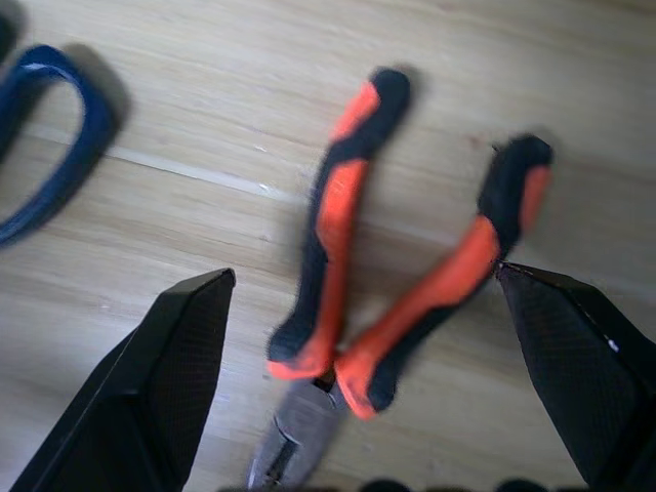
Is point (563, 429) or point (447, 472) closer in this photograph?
point (563, 429)

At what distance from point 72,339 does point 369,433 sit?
10.2 cm

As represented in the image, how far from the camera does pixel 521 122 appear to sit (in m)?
0.13

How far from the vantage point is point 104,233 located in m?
0.13

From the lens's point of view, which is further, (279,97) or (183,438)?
(279,97)

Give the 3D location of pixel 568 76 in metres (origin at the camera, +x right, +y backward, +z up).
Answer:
(0.079, -0.130, 0.055)

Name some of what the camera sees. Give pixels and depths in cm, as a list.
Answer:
- pliers (330, 219): 11.6 cm

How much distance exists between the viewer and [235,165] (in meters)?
0.13

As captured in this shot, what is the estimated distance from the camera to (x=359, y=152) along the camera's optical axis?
11.8 cm

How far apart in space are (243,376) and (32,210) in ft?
0.28

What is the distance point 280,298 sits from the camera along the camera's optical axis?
0.428 ft

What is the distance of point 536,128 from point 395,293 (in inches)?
2.75

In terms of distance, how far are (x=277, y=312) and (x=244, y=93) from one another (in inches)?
2.83

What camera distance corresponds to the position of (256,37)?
0.434ft

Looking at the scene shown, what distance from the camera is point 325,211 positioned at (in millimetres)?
117

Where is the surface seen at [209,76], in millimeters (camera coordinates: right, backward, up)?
(-37, -132, 56)

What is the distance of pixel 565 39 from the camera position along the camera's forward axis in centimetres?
13.0

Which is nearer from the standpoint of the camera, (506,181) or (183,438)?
(183,438)
